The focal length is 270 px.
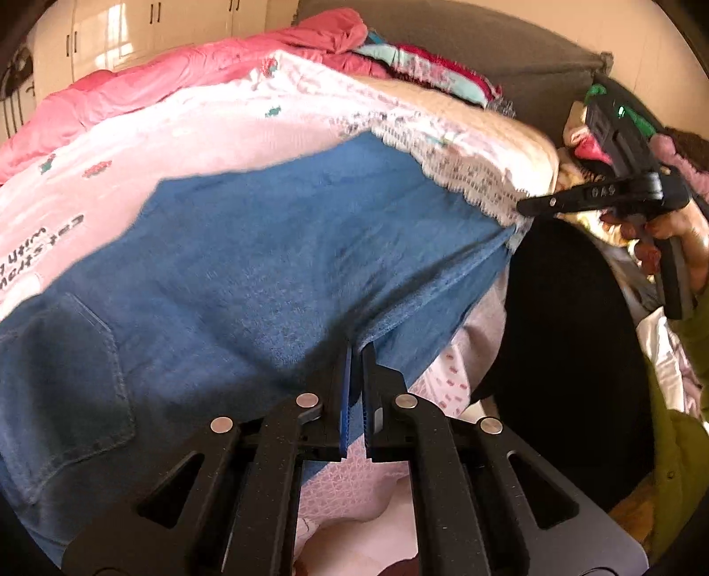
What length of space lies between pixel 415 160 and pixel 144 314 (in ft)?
0.885

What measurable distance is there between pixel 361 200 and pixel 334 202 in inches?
0.85

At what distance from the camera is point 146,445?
0.254 feet

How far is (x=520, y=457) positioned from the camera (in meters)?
0.049

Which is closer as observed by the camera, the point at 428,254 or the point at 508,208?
the point at 428,254

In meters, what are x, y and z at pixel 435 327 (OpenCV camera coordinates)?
(0.047, 0.026, 0.152)

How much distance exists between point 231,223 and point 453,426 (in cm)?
16.5

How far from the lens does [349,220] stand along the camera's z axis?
18.5cm

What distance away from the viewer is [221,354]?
0.370ft

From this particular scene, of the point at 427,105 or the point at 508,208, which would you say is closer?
the point at 508,208

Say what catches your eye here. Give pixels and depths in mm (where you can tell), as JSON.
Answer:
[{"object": "back pocket", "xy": [66, 380]}, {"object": "pants", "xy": [275, 247], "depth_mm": 158}]

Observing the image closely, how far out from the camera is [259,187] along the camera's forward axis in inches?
7.44

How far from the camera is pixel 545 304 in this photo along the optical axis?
18.2 cm

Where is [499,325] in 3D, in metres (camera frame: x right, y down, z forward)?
(0.112, 0.034, 0.188)

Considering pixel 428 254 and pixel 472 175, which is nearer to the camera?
pixel 428 254

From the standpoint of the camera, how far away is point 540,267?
0.202 metres

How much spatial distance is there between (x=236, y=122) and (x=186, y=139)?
8.4 cm

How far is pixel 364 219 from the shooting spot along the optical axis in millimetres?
188
